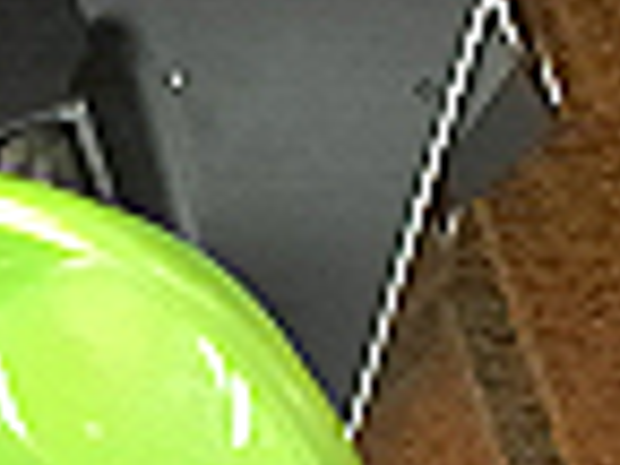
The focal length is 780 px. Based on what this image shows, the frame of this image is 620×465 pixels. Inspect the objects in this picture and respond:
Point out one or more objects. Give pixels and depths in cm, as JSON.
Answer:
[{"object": "green bowl", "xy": [4, 400], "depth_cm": 15.9}]

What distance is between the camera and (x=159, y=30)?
465 millimetres

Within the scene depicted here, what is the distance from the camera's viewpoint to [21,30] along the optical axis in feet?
1.62

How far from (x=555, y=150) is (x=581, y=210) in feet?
0.18

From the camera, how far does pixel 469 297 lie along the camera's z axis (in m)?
0.73

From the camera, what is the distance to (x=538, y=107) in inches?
16.75

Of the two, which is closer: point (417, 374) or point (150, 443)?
point (150, 443)

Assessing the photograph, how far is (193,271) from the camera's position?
122mm

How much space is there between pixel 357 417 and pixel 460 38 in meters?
0.20

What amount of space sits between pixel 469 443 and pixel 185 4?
0.49m

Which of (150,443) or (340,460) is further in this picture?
(150,443)

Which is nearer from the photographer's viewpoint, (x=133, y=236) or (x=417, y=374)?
(x=133, y=236)

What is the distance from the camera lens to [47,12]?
48.8 cm

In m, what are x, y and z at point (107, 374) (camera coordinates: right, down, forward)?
(-0.042, 0.030, 0.158)

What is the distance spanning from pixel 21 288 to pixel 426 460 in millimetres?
659

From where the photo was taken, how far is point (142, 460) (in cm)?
15.5

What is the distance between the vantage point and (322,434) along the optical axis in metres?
0.12

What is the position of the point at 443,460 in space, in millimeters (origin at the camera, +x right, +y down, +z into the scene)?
(123, 215, 763)
